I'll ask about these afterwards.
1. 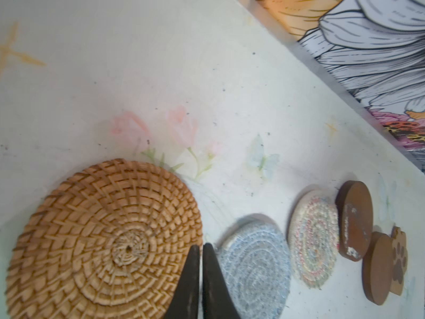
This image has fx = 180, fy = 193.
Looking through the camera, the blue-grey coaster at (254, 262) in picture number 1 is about 0.171m away.
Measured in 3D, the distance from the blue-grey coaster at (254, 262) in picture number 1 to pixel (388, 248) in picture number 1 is 0.337m.
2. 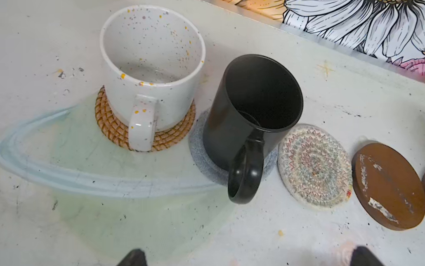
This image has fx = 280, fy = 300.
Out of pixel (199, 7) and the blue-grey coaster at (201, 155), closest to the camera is the blue-grey coaster at (201, 155).
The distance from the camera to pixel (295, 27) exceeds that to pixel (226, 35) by 0.079m.
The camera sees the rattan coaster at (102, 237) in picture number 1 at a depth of 0.103m.
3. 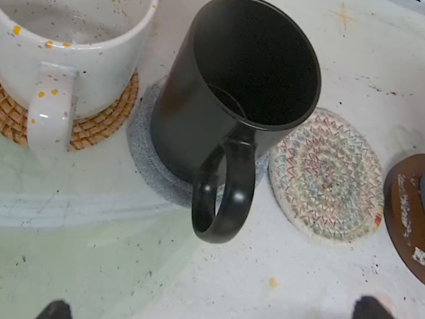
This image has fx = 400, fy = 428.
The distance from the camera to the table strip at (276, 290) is 0.289m.
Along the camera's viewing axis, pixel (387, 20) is 0.436m out.
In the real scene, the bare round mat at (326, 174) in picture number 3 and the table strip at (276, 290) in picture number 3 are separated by 0.094m, point to point.
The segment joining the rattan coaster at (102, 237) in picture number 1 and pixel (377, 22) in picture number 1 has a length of 0.333m.
